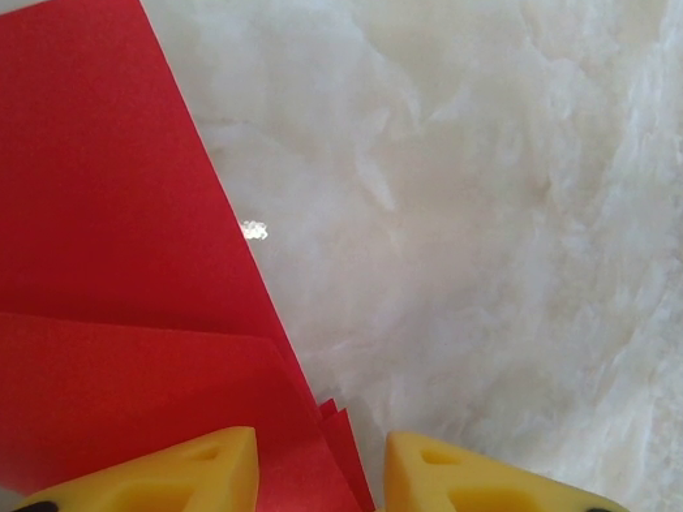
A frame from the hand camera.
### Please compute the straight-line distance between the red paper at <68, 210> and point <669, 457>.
38.0cm

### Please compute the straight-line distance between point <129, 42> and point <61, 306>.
4.6cm

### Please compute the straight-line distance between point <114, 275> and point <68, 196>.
1.5cm

